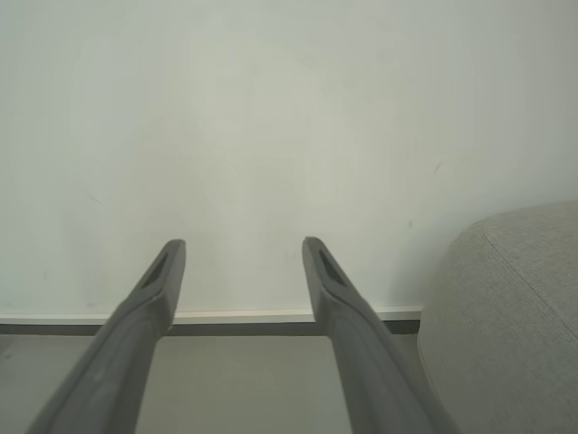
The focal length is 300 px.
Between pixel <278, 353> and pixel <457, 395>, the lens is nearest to pixel <457, 395>.
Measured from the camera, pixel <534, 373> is 225 millimeters away.
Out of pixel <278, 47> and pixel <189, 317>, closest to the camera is pixel <278, 47>.
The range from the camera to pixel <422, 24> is 370 millimeters.
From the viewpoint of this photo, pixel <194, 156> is 446 millimeters away.
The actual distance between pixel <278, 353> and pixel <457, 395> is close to 338 millimeters.
